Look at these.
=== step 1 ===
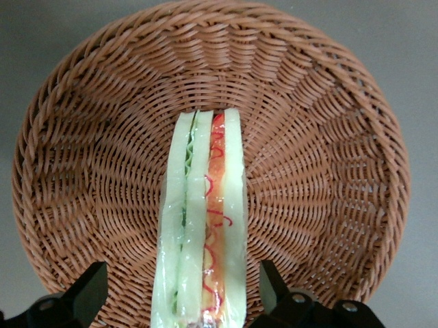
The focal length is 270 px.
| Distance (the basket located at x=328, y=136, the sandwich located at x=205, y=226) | 0.135 meters |
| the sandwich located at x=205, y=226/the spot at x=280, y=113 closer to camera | The sandwich located at x=205, y=226 |
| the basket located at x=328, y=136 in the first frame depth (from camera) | 0.222 meters |
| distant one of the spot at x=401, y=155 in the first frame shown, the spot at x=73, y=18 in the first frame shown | The spot at x=73, y=18 in the first frame shown |
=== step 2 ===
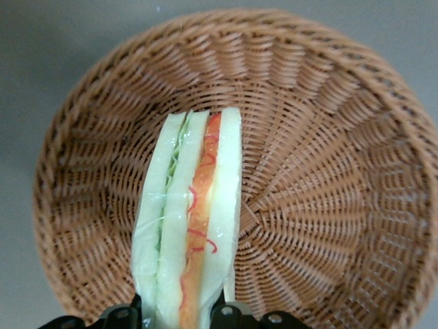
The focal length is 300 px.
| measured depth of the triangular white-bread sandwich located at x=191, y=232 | 0.133 meters |
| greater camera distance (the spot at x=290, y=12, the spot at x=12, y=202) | The spot at x=12, y=202 |
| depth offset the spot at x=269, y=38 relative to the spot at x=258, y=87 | -0.042 meters |
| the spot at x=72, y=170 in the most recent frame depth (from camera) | 0.224 meters |
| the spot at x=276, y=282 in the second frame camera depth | 0.258 meters |
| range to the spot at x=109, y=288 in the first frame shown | 0.241 meters |
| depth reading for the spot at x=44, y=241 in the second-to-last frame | 0.209 meters |
